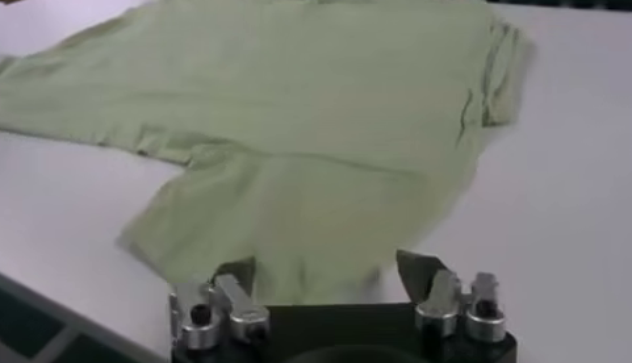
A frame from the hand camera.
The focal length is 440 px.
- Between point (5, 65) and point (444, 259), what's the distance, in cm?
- About 57.9 cm.
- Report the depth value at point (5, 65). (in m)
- Approximately 0.543 m.
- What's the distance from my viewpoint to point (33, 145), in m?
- About 0.387 m from the camera.
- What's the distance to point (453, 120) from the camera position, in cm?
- That's 37.5 cm.
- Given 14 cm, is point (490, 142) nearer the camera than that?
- No.
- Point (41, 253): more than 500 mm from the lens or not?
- No.
